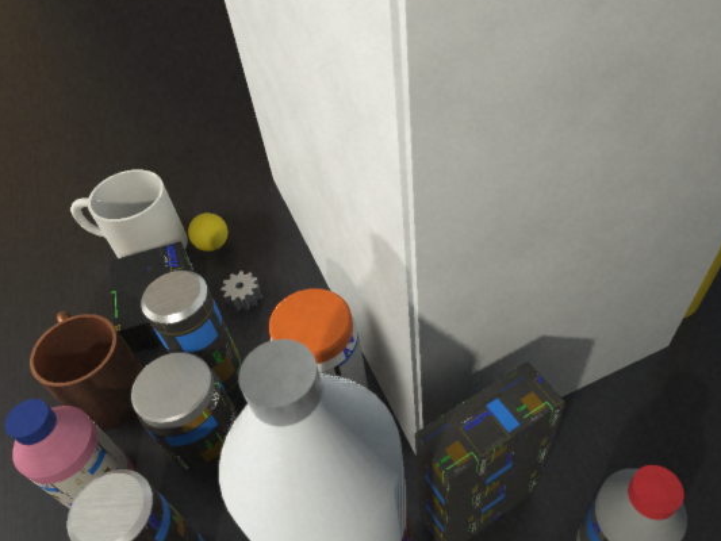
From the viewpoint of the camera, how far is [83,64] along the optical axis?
1000mm

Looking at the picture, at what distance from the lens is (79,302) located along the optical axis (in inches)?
26.84

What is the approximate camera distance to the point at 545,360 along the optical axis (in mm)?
481

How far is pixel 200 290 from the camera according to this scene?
0.500 metres

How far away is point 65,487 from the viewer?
0.479 meters

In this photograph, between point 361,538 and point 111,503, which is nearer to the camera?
point 361,538

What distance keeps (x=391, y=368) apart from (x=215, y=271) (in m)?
0.286

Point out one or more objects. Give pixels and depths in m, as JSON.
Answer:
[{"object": "gear", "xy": [241, 291], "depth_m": 0.643}, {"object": "jar", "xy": [184, 409], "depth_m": 0.477}, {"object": "bottle", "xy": [318, 478], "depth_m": 0.256}]

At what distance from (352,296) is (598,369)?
0.230 metres

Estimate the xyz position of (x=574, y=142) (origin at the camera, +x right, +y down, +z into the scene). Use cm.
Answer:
(10.8, -6.4, 30.6)

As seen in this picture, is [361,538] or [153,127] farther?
[153,127]

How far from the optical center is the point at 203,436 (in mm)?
502

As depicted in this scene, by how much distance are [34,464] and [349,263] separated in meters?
0.273

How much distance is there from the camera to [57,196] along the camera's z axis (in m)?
0.798

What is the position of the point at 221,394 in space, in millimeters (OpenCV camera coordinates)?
(-114, 101, 509)

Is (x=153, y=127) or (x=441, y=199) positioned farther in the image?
(x=153, y=127)

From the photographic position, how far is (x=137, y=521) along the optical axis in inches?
15.20

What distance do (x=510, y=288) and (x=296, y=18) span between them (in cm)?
20.5
